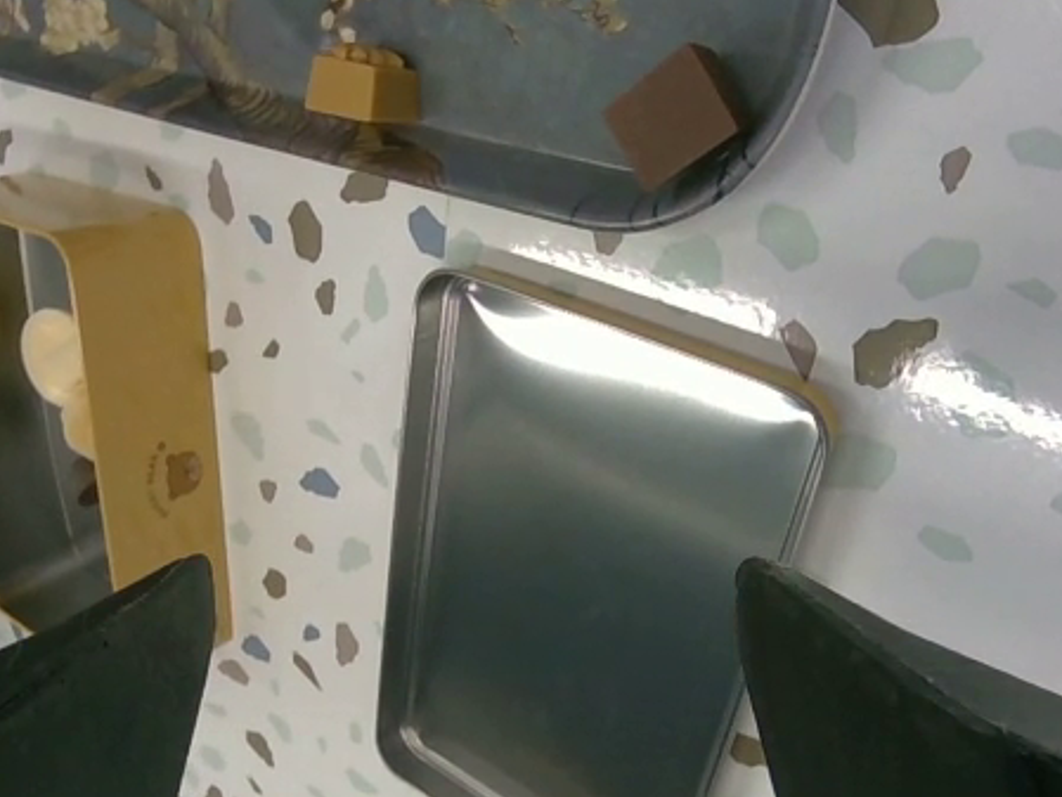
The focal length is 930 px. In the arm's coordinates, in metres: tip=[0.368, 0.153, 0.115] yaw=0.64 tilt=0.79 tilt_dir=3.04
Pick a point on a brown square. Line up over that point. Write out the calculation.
Brown square: pixel (672, 114)
Spot straight below the gripper: (729, 413)
Gap right in the picture ~ -0.009 m
Gap up in the picture ~ 0.069 m
Picture right, in the arm's axes = (cos(yaw), sin(yaw)) = (cos(0.64), sin(0.64)) = (0.802, 0.597)
Picture up, in the arm's axes = (-sin(yaw), cos(yaw)) = (-0.597, 0.802)
Move = gap right * picture right + gap up * picture up = -0.009 * (0.802, 0.597) + 0.069 * (-0.597, 0.802) = (-0.048, 0.050) m
Target = tip + move = (0.368, 0.153) + (-0.048, 0.050) = (0.320, 0.203) m
Distance to move = sqrt((-0.048)**2 + 0.050**2) = 0.069 m
Lined up already (within 0.02 m)? 0.069 >= 0.02, so no
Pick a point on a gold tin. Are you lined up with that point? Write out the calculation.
Gold tin: pixel (157, 358)
Spot straight below the gripper: (729, 413)
Gap right in the picture ~ -0.200 m
Gap up in the picture ~ -0.013 m (as if seen from straight overhead; perspective puts the point's pixel above the landing spot)
Picture right, in the arm's axes = (cos(yaw), sin(yaw)) = (cos(0.64), sin(0.64)) = (0.802, 0.597)
Picture up, in the arm's axes = (-sin(yaw), cos(yaw)) = (-0.597, 0.802)
Move = gap right * picture right + gap up * picture up = -0.200 * (0.802, 0.597) + (-0.013) * (-0.597, 0.802) = (-0.153, -0.130) m
Target = tip + move = (0.368, 0.153) + (-0.153, -0.130) = (0.215, 0.023) m
Distance to move = sqrt((-0.153)**2 + (-0.130)**2) = 0.201 m
Lined up (within 0.02 m)? 0.201 >= 0.02, so no
